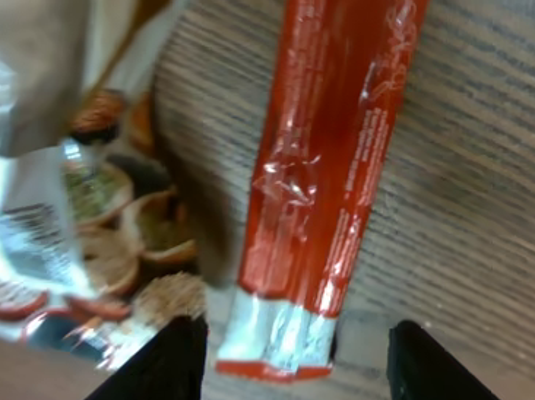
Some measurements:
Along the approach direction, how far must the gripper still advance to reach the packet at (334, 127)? 2.6 cm along the approach axis.
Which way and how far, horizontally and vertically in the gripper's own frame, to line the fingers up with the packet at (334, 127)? Go 0.7 cm to the right and 3.6 cm up.
